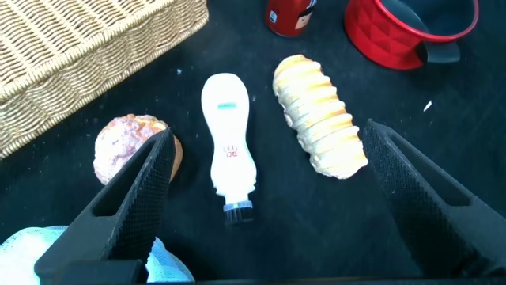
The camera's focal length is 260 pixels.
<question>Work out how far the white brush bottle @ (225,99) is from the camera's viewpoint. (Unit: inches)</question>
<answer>The camera is 10.0 in from the white brush bottle @ (225,99).</answer>
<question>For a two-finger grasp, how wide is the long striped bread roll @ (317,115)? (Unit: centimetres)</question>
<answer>My estimate is 5.8 cm.</answer>
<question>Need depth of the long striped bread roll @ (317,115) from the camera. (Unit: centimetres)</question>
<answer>It's roughly 26.1 cm from the lens.</answer>
